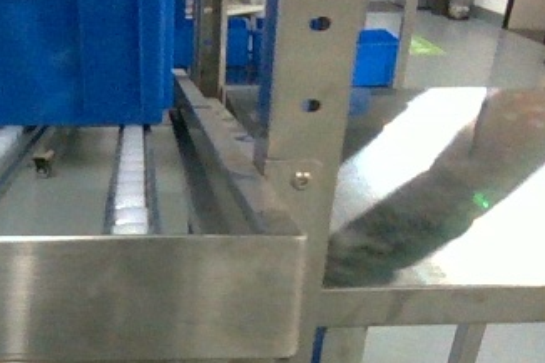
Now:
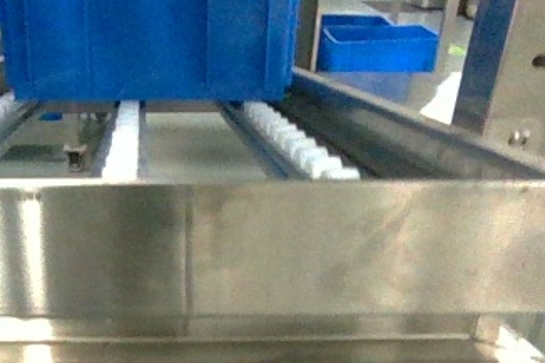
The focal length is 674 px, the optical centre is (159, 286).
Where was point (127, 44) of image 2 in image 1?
[7, 71]
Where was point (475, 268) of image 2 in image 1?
[193, 317]
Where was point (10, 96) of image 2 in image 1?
out of view
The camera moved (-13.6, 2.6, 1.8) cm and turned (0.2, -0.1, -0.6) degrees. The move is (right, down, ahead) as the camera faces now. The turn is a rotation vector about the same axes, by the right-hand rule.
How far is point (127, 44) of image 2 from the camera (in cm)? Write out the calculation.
Match in image 1: (7, 71)
Lens distortion: small
Corrected for the turn = (7, 71) rotated by (-0.2, 0.1, 0.6) degrees = (11, 72)
Shift in x = 11 - 127 = -116 px
Pixels from centre = 11 - 159 = -148 px
Depth = (focal length * move right - pixels from centre * move ahead) / shift = (674 * (-13.6) - (-148) * 1.8) / (-116) = (-9166.4 - (-266.4)) / (-116) = -8900 / (-116) = 76.7 cm
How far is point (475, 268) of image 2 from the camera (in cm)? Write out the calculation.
Match in image 1: (193, 317)
Lens distortion: small
Corrected for the turn = (193, 317) rotated by (-0.2, 0.1, 0.6) degrees = (194, 320)
Shift in x = 194 - 475 = -281 px
Pixels from centre = 194 - 159 = 35 px
Depth = (focal length * move right - pixels from centre * move ahead) / shift = (674 * (-13.6) - 35 * 1.8) / (-281) = (-9166.4 - 63) / (-281) = -9229.4 / (-281) = 32.8 cm
